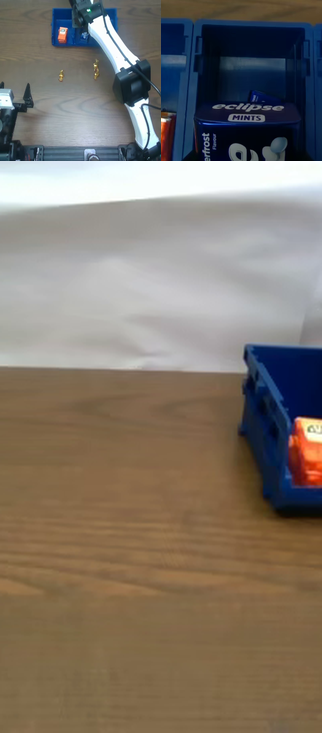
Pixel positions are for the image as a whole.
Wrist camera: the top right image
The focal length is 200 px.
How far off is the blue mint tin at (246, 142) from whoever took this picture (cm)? about 7.2 cm
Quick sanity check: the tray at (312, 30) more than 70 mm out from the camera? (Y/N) Y
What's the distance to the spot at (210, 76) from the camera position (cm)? about 20.7 cm
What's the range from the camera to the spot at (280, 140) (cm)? about 7.1 cm
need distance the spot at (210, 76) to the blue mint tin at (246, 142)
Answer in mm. about 142 mm
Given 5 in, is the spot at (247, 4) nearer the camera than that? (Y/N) N
